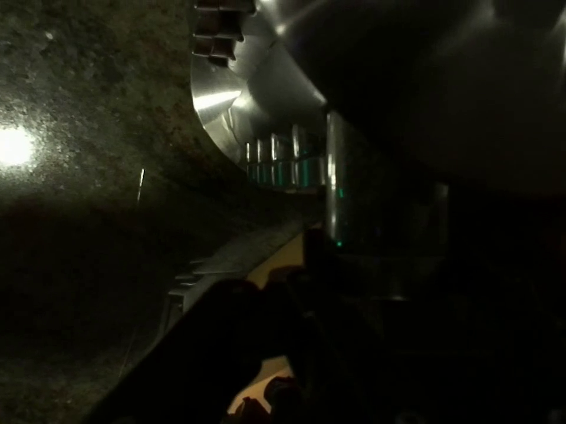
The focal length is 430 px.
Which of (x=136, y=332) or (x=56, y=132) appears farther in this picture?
(x=136, y=332)

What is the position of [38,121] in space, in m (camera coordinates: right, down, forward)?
(-0.218, -0.081, 0.396)

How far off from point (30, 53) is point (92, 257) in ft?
0.618

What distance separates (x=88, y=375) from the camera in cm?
42.8

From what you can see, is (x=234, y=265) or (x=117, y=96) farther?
(x=234, y=265)

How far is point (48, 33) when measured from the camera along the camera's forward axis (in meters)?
0.390

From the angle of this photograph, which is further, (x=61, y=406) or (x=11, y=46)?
(x=61, y=406)

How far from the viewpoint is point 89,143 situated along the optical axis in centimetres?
40.6

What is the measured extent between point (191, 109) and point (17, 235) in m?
0.195

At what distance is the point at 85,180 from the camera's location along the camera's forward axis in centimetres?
40.8

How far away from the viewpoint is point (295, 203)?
44.8 centimetres

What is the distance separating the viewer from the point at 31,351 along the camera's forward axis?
1.363 ft

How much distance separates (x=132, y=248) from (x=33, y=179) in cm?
10.6

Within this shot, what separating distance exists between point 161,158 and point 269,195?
0.110 meters

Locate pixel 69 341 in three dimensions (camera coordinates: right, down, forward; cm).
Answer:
(-20.3, 12.4, 42.1)

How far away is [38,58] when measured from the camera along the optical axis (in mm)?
391

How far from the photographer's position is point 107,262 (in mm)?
420

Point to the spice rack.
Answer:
(451, 118)
